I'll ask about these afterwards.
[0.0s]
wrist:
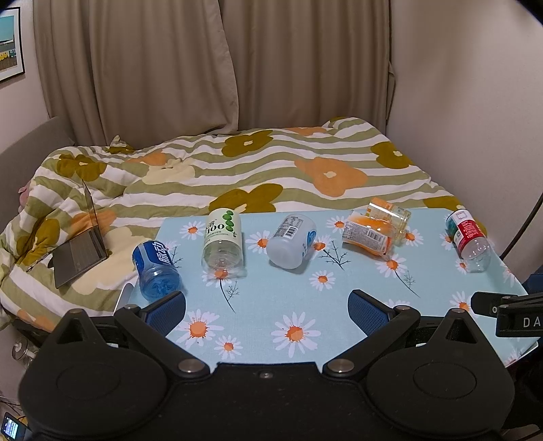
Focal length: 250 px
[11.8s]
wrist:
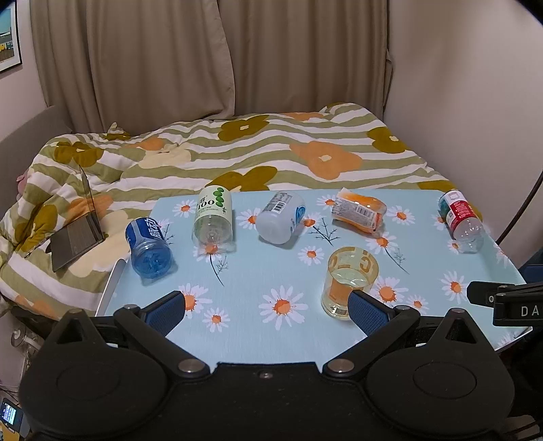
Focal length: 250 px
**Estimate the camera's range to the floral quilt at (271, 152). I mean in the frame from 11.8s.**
907 millimetres

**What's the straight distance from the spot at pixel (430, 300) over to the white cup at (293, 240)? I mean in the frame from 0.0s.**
240 millimetres

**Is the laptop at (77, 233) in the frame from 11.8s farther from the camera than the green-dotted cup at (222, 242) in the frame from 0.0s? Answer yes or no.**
yes

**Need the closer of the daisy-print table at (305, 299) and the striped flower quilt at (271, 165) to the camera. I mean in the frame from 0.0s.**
the daisy-print table

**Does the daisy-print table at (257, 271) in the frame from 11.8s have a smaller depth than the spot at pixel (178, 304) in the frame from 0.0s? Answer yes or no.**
no

